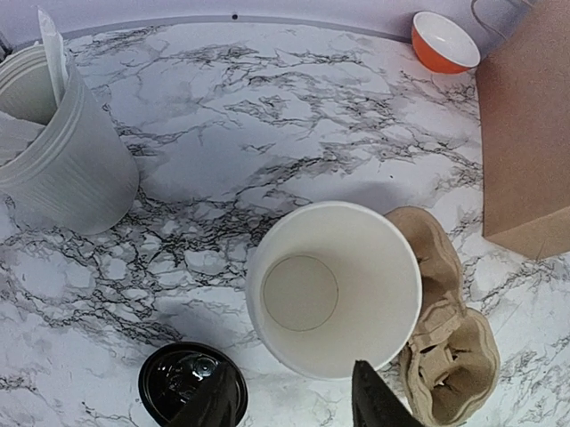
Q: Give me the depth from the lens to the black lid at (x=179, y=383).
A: Somewhere near 21.8 centimeters.
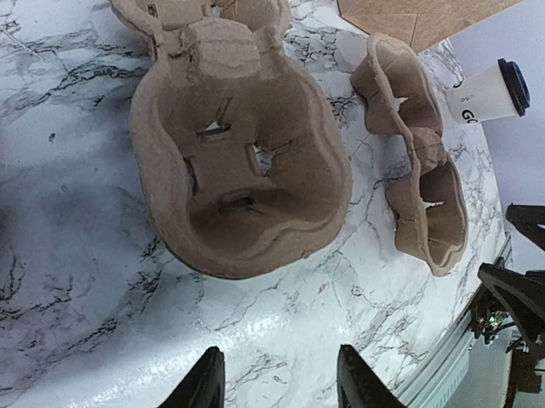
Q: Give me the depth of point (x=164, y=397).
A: Somewhere near 12.7 centimeters.
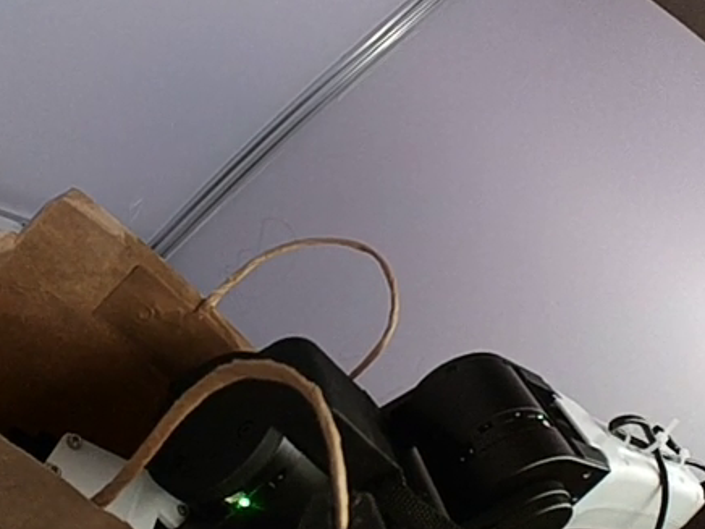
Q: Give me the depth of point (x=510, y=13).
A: Somewhere near 80.8 centimeters.
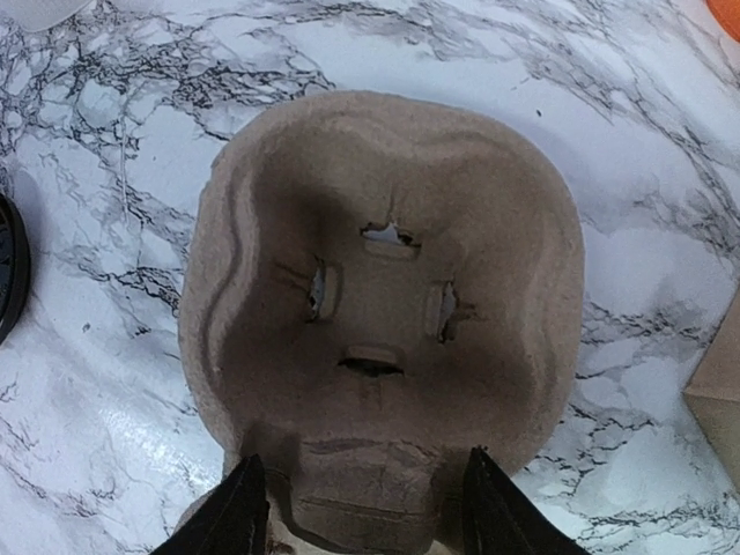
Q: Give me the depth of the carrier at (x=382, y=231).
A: Somewhere near 13.6 centimeters.
